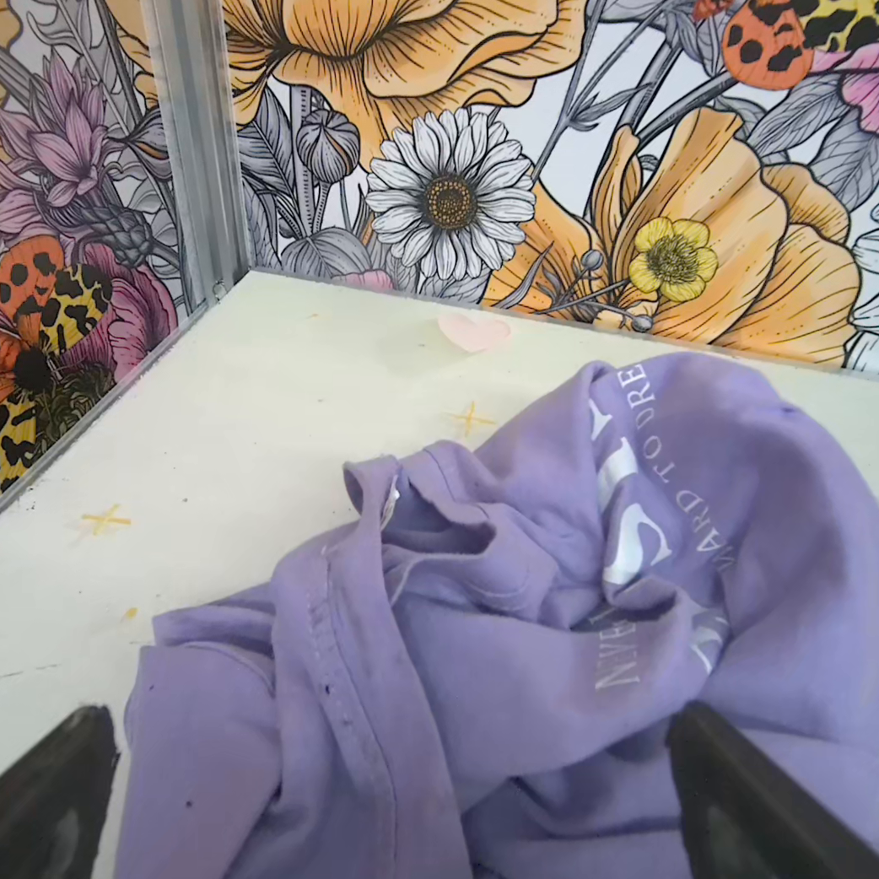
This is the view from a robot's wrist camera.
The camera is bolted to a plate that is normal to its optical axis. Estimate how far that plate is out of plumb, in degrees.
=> About 41 deg
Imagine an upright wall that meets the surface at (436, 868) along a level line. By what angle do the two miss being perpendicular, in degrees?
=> About 32 deg
